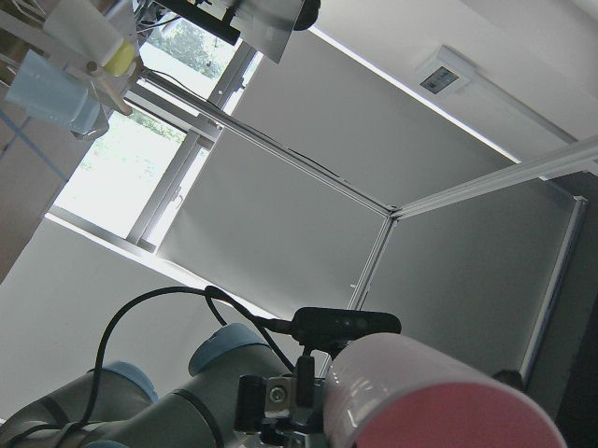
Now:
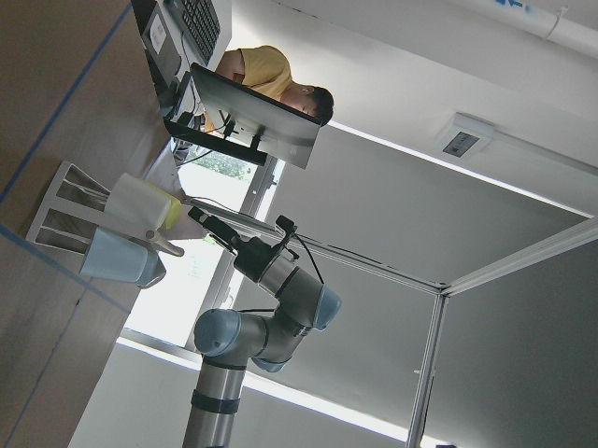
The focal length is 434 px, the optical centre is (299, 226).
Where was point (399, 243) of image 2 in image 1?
[358, 170]
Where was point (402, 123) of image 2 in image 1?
[385, 46]
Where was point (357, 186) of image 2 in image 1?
[327, 105]
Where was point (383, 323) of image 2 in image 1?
[328, 245]
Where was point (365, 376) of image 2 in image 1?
[302, 292]
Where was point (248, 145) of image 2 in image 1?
[220, 17]
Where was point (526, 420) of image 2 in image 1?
[440, 351]
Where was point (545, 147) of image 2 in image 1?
[518, 98]
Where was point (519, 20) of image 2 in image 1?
out of view
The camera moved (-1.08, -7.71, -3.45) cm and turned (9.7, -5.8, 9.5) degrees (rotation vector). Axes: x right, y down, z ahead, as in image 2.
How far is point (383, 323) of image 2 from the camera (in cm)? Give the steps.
Match in image 1: (328, 245)
Lens distortion: small
Corrected for the turn = (328, 245) rotated by (-9.7, 5.8, -9.5) degrees = (383, 311)
Disparity in y = 311 - 323 = -12 px
Pixels from centre = 311 - 226 = 85 px
Depth = (focal length * move down - pixels from centre * move ahead) / disparity = (434 * (-7.71) - 85 * (-3.45)) / (-12) = (-3346.14 - (-293.25)) / (-12) = -3052.89 / (-12) = 254.4 cm
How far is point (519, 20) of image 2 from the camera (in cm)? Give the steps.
Match in image 1: out of view, so can't triangulate
Depth by eye: about 218.8 cm
